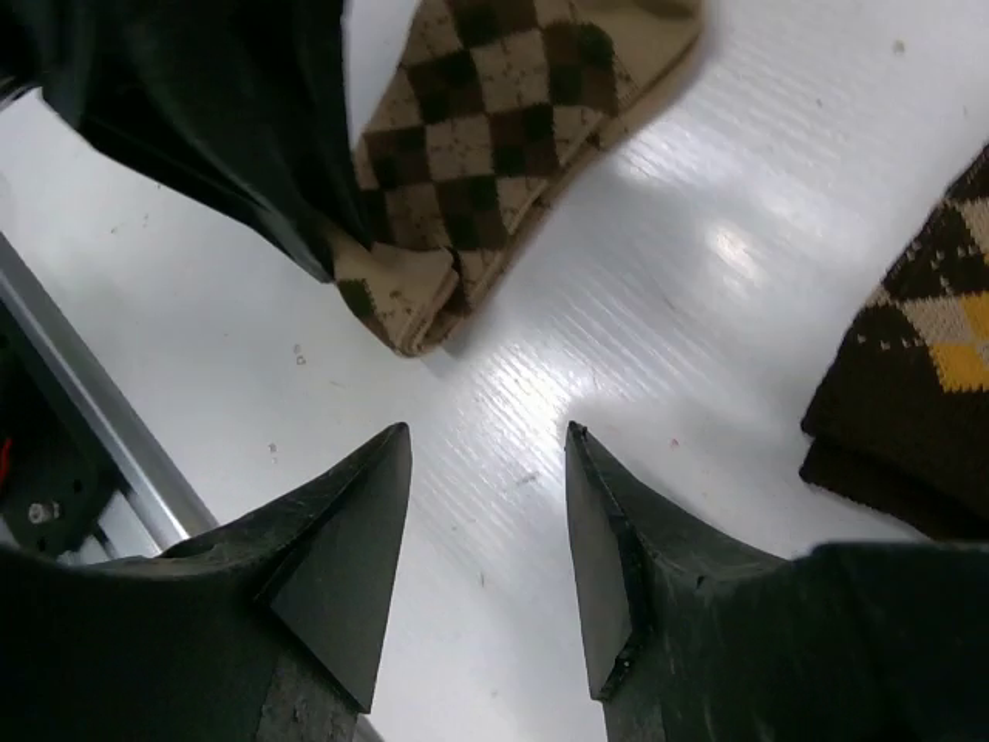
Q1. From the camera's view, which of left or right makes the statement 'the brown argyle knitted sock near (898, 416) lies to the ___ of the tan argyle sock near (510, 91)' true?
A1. right

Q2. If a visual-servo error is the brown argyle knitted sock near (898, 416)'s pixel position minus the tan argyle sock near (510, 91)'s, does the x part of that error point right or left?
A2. right

